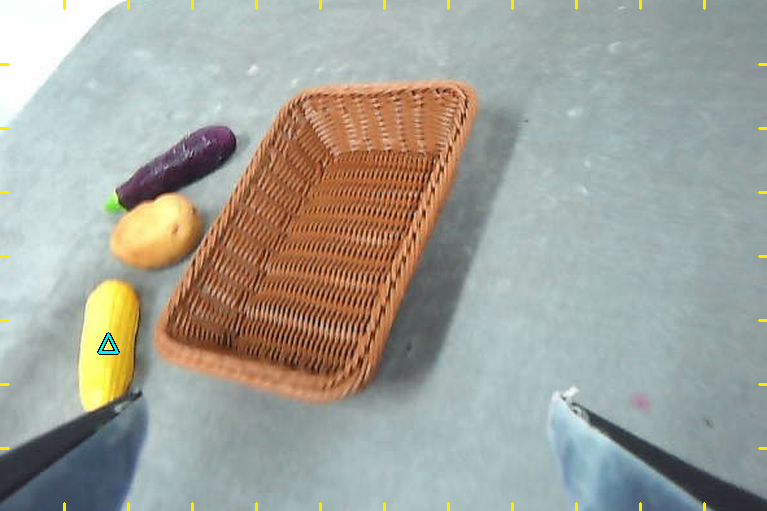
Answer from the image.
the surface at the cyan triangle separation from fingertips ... 44 centimetres
